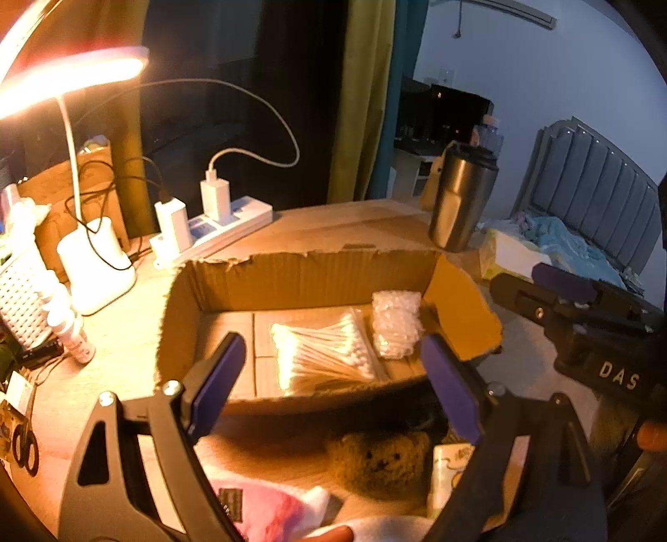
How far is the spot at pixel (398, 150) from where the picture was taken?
The camera is separated from the spot at pixel (398, 150) by 105.1cm.
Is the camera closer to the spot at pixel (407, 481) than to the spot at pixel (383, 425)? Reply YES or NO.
YES
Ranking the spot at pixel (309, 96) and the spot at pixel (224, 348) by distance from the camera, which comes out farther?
For the spot at pixel (309, 96) versus the spot at pixel (224, 348), the deeper object is the spot at pixel (309, 96).
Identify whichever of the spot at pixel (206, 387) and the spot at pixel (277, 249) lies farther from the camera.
Comparing the spot at pixel (277, 249) and the spot at pixel (206, 387), the more distant object is the spot at pixel (277, 249).
